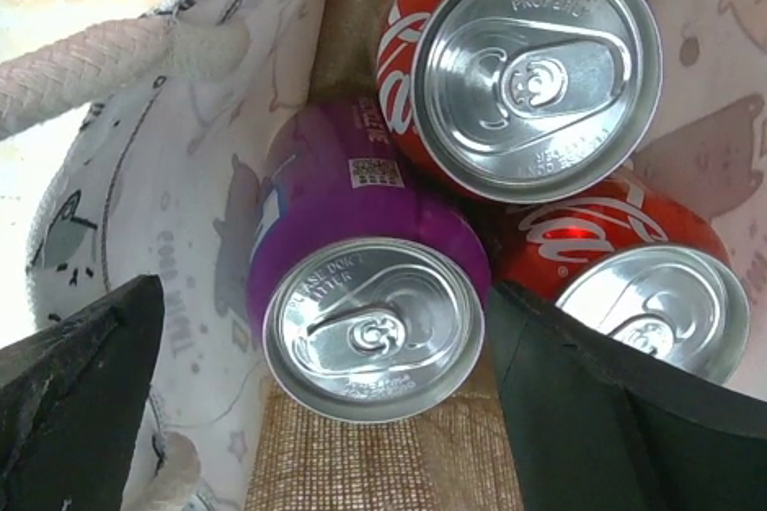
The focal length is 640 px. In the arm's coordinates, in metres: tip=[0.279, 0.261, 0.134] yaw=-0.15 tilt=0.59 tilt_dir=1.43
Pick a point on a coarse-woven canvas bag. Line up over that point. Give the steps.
Coarse-woven canvas bag: pixel (304, 498)
Where the gripper would land: (326, 283)
Gap right in the image ≈ -0.007 m
Gap up in the image ≈ -0.079 m
Image right, in the arm's axes = (cos(yaw), sin(yaw)) = (cos(-0.15), sin(-0.15)) = (0.989, -0.149)
Image up, in the arm's axes = (-sin(yaw), cos(yaw)) = (0.149, 0.989)
Move = gap right × image right + gap up × image up = -0.007 × (0.989, -0.149) + (-0.079) × (0.149, 0.989) = (-0.019, -0.077) m
Goal = tip + move = (0.279, 0.261) + (-0.019, -0.077) = (0.260, 0.184) m
Distance to move = √((-0.019)² + (-0.077)²) = 0.079 m
Lined up before moving (within 0.02 m)? 0.079 ≥ 0.02, so no
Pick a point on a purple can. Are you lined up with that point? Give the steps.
Purple can: pixel (369, 276)
Where the gripper would land: (326, 283)
Gap right in the image ≈ 0.010 m
Gap up in the image ≈ 0.001 m
Image right, in the arm's axes = (cos(yaw), sin(yaw)) = (cos(-0.15), sin(-0.15)) = (0.989, -0.149)
Image up, in the arm's axes = (-sin(yaw), cos(yaw)) = (0.149, 0.989)
Move = gap right × image right + gap up × image up = 0.010 × (0.989, -0.149) + 0.001 × (0.149, 0.989) = (0.010, -0.001) m
Goal = tip + move = (0.279, 0.261) + (0.010, -0.001) = (0.289, 0.260) m
Distance to move = √(0.010² + (-0.001)²) = 0.010 m
Lined up (within 0.02 m)? 0.010 < 0.02, so yes
